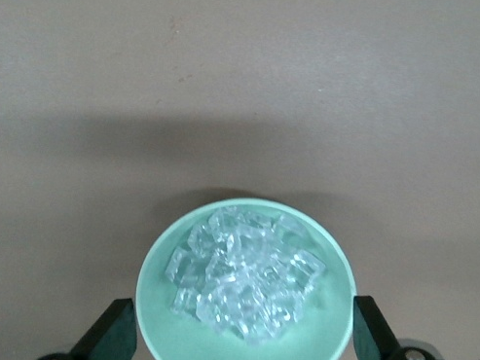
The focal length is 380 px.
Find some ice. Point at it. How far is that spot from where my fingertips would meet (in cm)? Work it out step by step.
Where the fingertips would meet: at (244, 305), depth ≈ 16.4 cm
Ice: at (245, 275), depth ≈ 25.3 cm
Ahead = object depth - fingertip depth = 25.3 - 16.4 = 8.9 cm
Right of the fingertips ≈ -0.5 cm
Down from the fingertips ≈ 1.3 cm
Distance = √(ahead² + right² + down²) = √(8.9² + (-0.5)² + 1.3²) = 9.0 cm
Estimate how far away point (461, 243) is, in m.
0.280
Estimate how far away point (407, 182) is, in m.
0.271
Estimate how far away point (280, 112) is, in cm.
26.2
